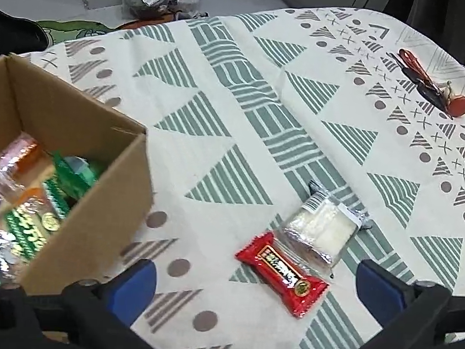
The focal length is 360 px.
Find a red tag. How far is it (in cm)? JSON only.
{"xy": [459, 106], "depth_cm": 49.3}
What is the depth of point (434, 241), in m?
0.34
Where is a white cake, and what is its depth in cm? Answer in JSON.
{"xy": [322, 227], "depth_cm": 29.2}
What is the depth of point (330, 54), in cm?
48.9
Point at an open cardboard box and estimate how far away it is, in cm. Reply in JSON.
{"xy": [110, 203], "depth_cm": 19.5}
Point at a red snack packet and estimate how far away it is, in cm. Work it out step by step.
Position in the image: (282, 273)
Edge pixels: (251, 241), (314, 304)
Span in the image = sqrt((314 - 251)^2 + (304 - 241)^2) = 89 px
Actual span ≈ 7.1 cm
Depth = focal length * actual span / span in the image = 360 * 7.1 / 89 = 28.7 cm
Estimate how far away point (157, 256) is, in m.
0.26
